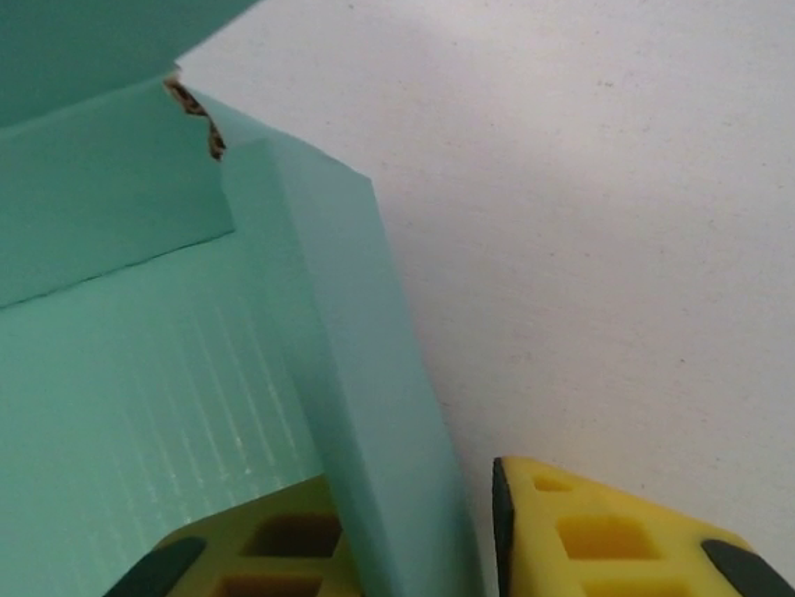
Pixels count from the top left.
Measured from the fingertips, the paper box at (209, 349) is 0.05 m away.
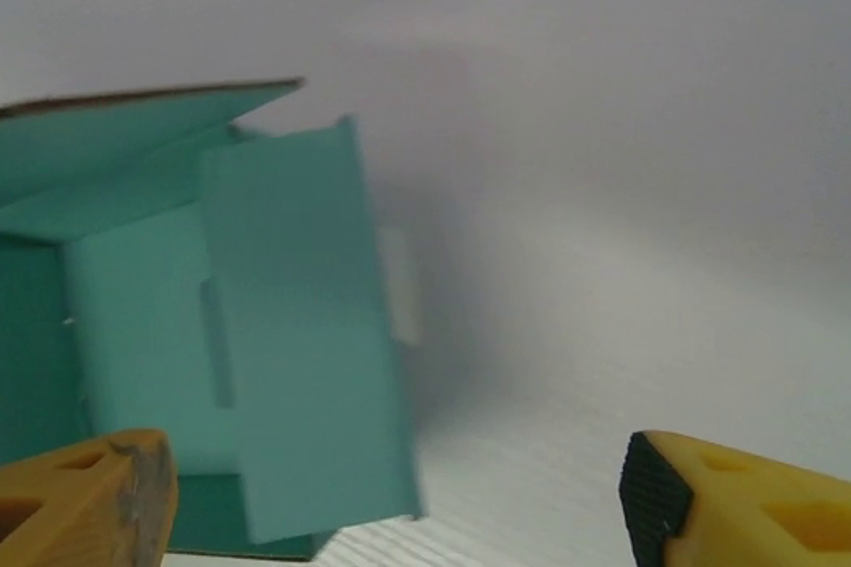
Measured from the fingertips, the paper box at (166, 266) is 0.18 m away.
